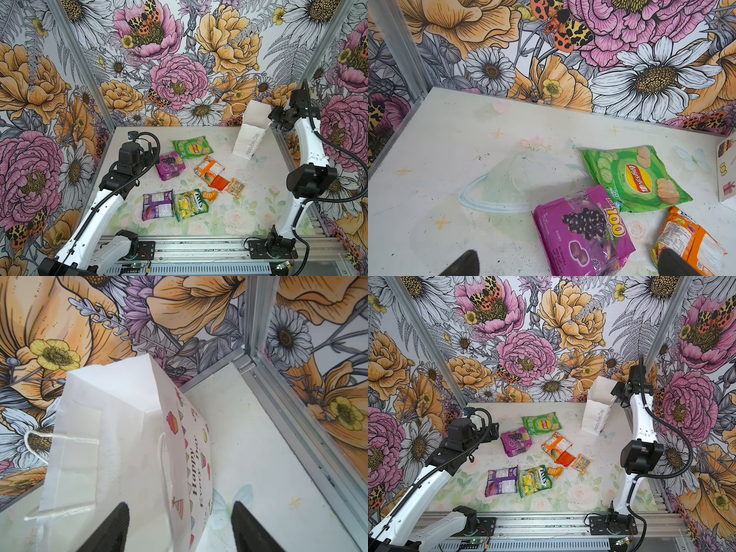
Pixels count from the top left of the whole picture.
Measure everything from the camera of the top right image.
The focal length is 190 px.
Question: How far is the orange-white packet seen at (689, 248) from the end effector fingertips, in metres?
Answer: 0.379 m

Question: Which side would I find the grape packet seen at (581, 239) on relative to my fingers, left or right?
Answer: right

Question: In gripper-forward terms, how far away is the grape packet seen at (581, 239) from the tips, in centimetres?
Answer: 15.3 cm

